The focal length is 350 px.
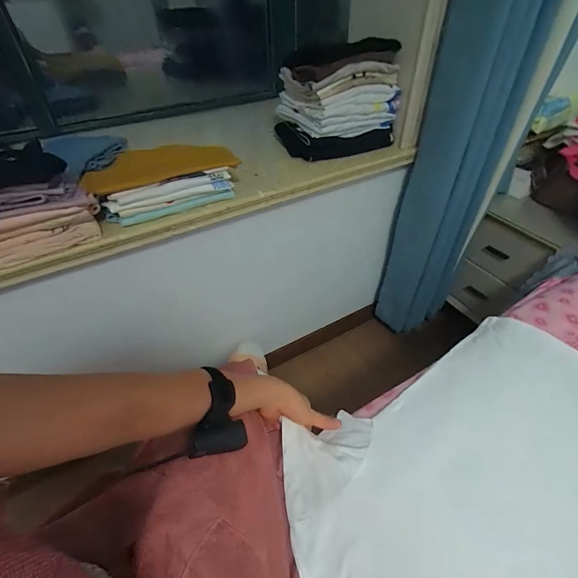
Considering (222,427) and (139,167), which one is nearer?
(222,427)

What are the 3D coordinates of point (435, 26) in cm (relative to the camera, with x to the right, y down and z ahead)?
(33.0, -58.9, 78.3)

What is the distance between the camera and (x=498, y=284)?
1159 millimetres

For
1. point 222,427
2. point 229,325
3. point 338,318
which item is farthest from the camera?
point 338,318

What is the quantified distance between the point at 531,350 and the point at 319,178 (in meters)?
0.571

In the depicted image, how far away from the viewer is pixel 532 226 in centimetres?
111.8

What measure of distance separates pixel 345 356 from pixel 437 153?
0.744m

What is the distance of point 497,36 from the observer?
731 millimetres

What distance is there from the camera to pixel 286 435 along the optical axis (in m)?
0.564

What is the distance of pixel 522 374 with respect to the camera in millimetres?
616

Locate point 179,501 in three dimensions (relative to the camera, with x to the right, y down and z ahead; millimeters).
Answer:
(-124, 240, 393)

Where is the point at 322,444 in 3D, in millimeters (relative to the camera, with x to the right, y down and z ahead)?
(54, 250, 560)

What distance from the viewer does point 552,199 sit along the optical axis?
3.452 feet

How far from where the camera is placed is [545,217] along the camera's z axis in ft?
3.579

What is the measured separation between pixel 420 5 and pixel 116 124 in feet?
3.076

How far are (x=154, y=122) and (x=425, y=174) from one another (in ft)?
2.916

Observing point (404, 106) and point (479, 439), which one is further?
point (404, 106)

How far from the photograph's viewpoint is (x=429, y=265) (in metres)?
1.189

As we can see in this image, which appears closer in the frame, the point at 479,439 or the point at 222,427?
the point at 222,427

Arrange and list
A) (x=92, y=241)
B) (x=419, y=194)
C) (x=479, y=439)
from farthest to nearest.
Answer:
(x=419, y=194), (x=92, y=241), (x=479, y=439)

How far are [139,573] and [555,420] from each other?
61.9cm

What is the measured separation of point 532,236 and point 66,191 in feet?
3.896

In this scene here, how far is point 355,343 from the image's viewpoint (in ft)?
4.421
